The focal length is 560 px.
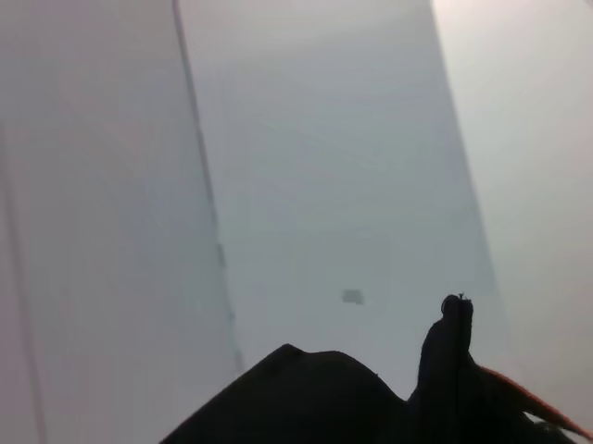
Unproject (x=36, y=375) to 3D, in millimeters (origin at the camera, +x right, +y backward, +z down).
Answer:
(-232, -523, 138)

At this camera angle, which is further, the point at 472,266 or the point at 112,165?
the point at 472,266

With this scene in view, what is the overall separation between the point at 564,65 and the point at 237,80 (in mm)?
490

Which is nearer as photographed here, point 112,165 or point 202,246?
point 112,165

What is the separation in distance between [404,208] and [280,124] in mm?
230

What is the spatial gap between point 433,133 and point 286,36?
27.0cm

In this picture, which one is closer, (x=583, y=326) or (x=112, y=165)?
(x=112, y=165)

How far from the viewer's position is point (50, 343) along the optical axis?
54.5 cm

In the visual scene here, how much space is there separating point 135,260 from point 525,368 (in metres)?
0.59

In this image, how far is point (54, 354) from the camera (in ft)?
1.80

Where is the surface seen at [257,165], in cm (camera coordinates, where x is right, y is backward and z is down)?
(-5.2, -88.0, -9.3)

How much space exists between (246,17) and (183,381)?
1.824 ft

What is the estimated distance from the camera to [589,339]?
855 millimetres

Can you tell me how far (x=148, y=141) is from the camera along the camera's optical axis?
771mm

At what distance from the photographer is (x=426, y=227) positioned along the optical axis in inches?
32.10

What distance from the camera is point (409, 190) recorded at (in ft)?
2.70

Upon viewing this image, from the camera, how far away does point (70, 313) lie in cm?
57.7

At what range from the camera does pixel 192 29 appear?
911mm

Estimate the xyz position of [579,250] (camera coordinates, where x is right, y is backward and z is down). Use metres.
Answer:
(0.433, -0.855, 0.039)

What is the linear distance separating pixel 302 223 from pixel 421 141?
212 mm

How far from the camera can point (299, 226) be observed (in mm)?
862
